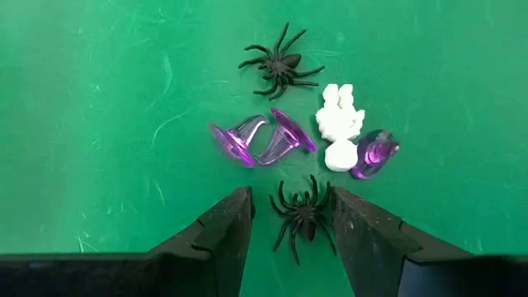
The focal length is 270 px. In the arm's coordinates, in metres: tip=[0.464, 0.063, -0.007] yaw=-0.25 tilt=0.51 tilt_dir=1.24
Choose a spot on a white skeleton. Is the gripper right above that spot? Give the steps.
White skeleton: pixel (340, 131)
Going straight down, the gripper lands at: (290, 197)
Error right in the image ≈ 0.019 m
Error up in the image ≈ 0.027 m
Image right, in the arm's axes = (cos(yaw), sin(yaw)) = (cos(-0.25), sin(-0.25)) = (0.969, -0.247)
Image up, in the arm's axes = (-sin(yaw), cos(yaw)) = (0.247, 0.969)
Move = error right × image right + error up × image up = 0.019 × (0.969, -0.247) + 0.027 × (0.247, 0.969) = (0.025, 0.021) m
New position = tip + move = (0.464, 0.063) + (0.025, 0.021) = (0.489, 0.084) m
Distance to move = √(0.025² + 0.021²) = 0.033 m
Lined up (within 0.02 m)? 0.033 ≥ 0.02, so no
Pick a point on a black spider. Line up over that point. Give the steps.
Black spider: pixel (280, 61)
Going straight down, the gripper lands at: (290, 197)
Error right in the image ≈ -0.004 m
Error up in the image ≈ 0.058 m
Image right, in the arm's axes = (cos(yaw), sin(yaw)) = (cos(-0.25), sin(-0.25)) = (0.969, -0.247)
Image up, in the arm's axes = (-sin(yaw), cos(yaw)) = (0.247, 0.969)
Move = error right × image right + error up × image up = -0.004 × (0.969, -0.247) + 0.058 × (0.247, 0.969) = (0.010, 0.057) m
New position = tip + move = (0.464, 0.063) + (0.010, 0.057) = (0.474, 0.120) m
Distance to move = √(0.010² + 0.057²) = 0.058 m
Lined up already (within 0.02 m)? 0.058 ≥ 0.02, so no
